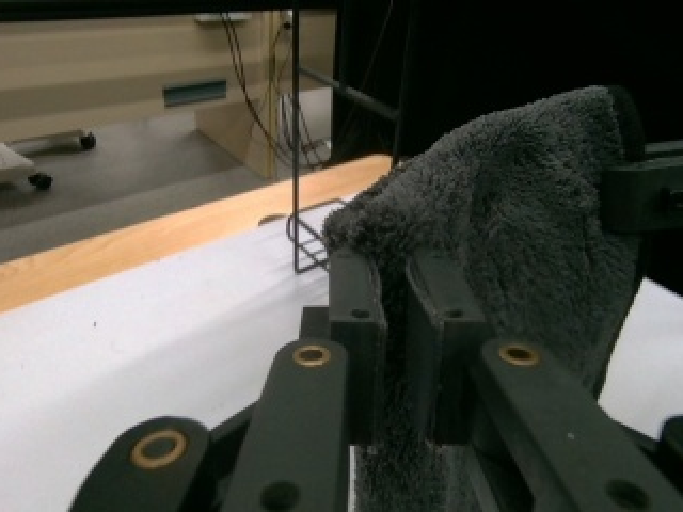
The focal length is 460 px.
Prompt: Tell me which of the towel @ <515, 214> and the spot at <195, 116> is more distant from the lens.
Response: Farther: the spot at <195, 116>

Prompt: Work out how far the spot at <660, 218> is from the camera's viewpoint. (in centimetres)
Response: That's 16.3 cm.

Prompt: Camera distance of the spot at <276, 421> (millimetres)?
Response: The depth is 58 mm.

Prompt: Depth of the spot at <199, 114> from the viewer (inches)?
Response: The camera is 80.8 in from the spot at <199, 114>.

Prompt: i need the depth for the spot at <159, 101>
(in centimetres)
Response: 140.6 cm.

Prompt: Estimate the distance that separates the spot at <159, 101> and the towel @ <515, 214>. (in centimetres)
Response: approx 146.5 cm

